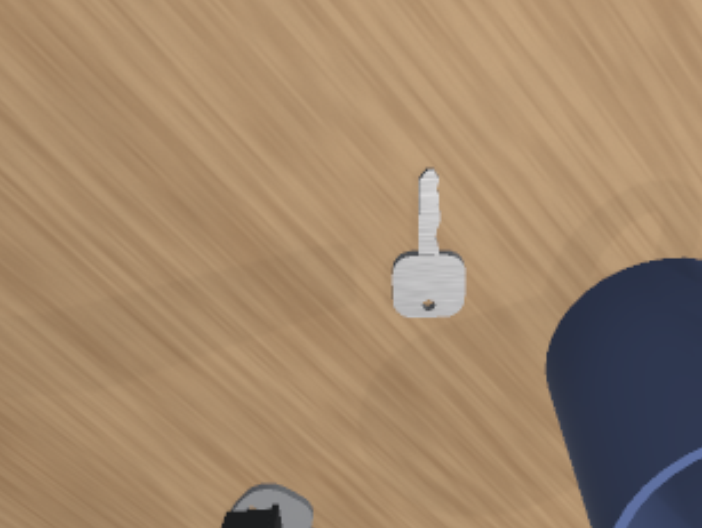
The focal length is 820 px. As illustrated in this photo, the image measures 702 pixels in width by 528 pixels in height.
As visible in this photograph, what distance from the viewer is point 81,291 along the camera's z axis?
25.8 centimetres

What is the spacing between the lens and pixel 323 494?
0.300 m

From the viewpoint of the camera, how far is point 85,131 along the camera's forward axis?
231 mm

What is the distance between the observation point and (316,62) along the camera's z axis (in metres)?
0.220

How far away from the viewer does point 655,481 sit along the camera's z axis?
0.193m

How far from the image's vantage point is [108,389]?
27.7 centimetres

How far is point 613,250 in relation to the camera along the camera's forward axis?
248mm
